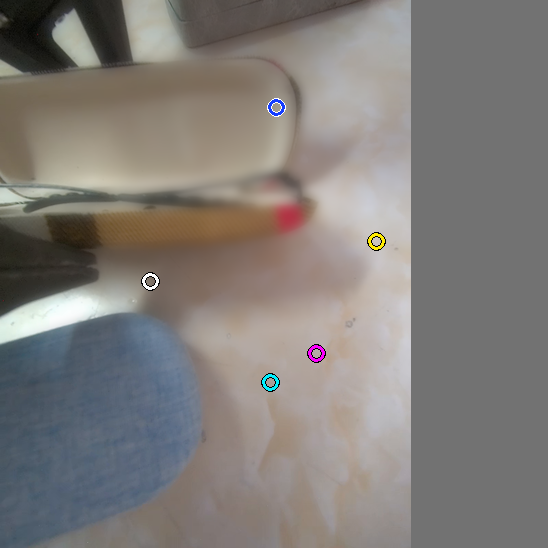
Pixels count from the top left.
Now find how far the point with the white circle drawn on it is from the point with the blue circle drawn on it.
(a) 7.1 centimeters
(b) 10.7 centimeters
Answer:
b
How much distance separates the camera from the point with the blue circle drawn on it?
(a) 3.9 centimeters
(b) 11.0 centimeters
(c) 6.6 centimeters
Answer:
b
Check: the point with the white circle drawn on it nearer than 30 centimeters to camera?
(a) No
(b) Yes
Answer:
b
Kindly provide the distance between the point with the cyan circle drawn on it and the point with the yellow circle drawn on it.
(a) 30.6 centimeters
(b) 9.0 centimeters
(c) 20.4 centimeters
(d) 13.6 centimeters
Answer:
b
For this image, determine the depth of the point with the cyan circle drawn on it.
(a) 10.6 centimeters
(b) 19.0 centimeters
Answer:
a
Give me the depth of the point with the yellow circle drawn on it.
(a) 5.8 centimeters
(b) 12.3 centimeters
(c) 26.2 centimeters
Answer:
b
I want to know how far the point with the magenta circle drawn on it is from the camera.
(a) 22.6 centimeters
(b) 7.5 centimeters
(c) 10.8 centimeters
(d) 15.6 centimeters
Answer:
c
